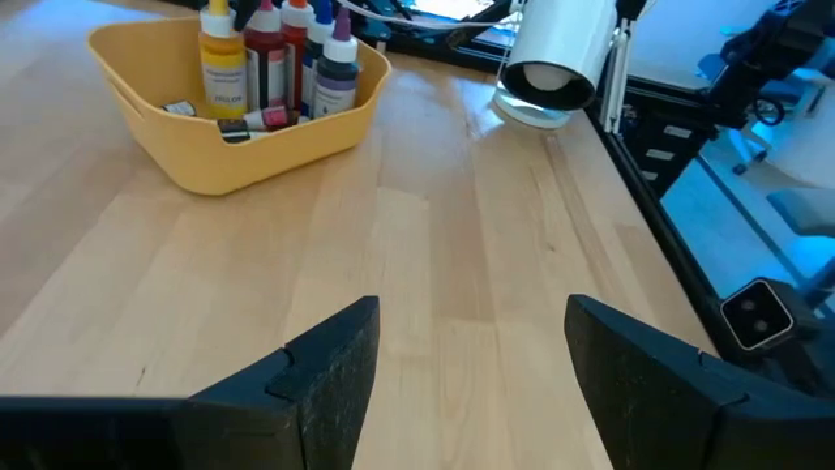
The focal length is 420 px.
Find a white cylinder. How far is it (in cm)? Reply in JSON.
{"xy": [564, 38], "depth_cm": 43.3}
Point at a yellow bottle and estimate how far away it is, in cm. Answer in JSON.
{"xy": [222, 41], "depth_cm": 32.6}
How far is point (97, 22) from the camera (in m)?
0.46
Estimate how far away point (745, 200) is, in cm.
216.1
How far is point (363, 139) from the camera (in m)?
0.42
